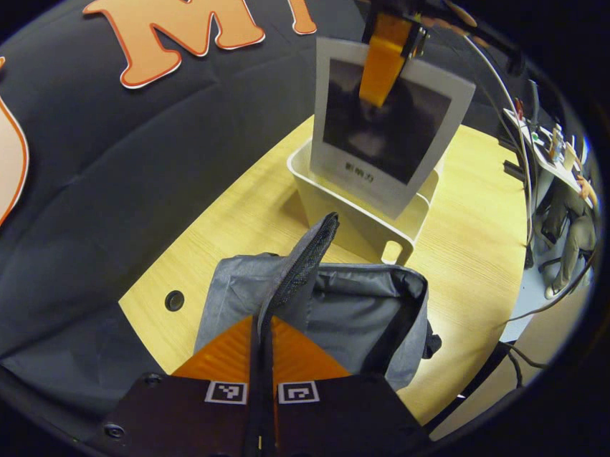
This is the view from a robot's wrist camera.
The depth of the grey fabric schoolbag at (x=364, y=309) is 14 inches.
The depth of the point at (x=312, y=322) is 14 inches.
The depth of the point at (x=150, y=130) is 12 inches.
